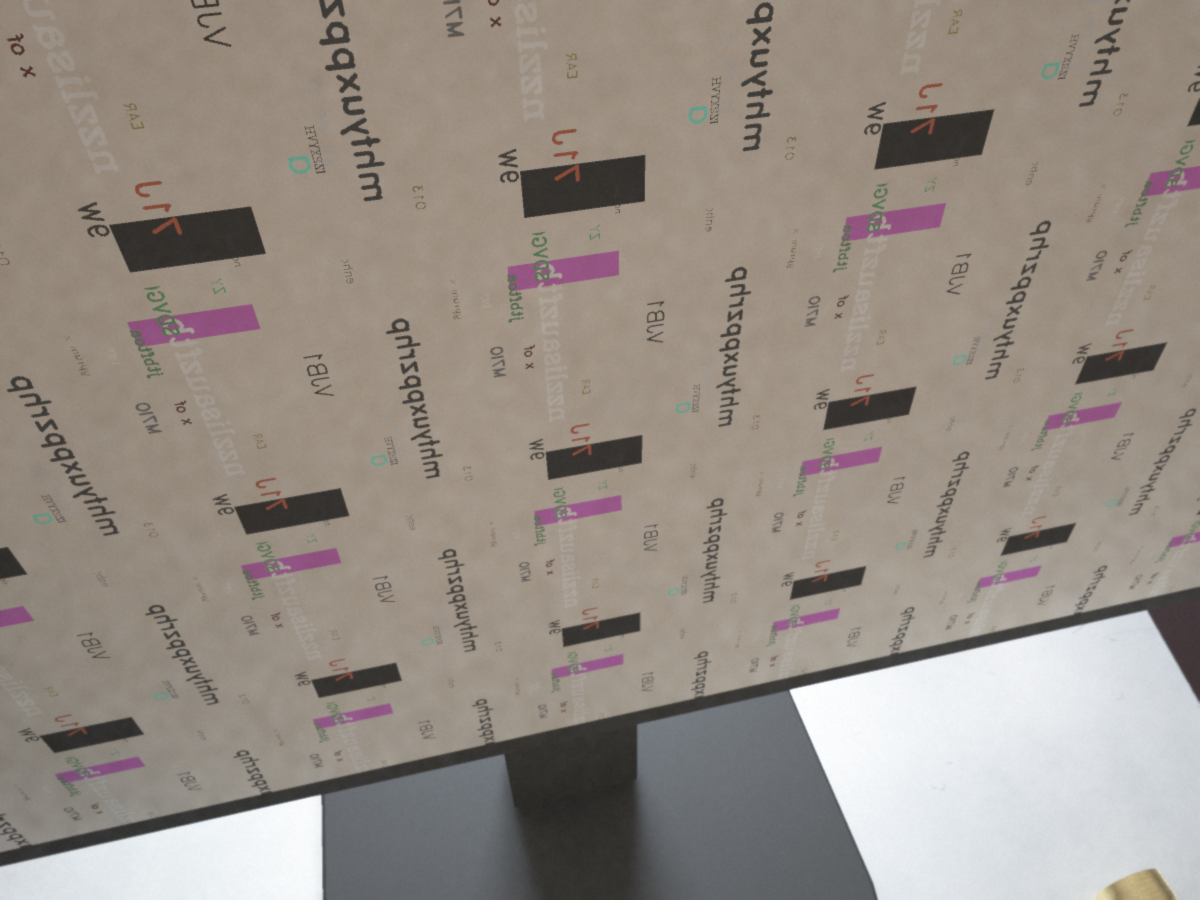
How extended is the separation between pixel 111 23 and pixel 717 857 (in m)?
0.356

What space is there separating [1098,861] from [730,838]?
0.508 ft

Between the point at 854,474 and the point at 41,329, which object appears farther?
the point at 854,474

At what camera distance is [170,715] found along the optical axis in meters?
0.284

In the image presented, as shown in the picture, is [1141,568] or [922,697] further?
[922,697]

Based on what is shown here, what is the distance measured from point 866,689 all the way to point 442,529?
0.903 ft

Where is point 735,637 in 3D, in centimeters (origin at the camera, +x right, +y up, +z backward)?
(4.8, -6.7, -32.8)

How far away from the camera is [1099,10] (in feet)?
0.635

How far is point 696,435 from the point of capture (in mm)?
253

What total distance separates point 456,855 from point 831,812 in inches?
6.30

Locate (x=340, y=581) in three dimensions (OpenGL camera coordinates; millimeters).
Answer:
(-74, -37, -261)

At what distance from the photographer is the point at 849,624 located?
0.339 metres

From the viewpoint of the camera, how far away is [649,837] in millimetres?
388

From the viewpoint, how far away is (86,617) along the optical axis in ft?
0.812

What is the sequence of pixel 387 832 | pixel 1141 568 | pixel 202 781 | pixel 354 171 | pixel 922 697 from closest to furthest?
pixel 354 171, pixel 202 781, pixel 1141 568, pixel 387 832, pixel 922 697

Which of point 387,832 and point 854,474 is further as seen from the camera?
point 387,832

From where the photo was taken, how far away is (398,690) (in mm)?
303

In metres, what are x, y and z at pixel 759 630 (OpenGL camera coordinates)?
(0.057, -0.064, -0.328)

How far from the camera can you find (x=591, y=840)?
388 millimetres

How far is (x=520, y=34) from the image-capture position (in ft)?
0.559

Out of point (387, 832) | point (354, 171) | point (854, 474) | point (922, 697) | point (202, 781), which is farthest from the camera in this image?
point (922, 697)

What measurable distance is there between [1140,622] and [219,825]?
0.457 metres

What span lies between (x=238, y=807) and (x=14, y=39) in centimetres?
26.7
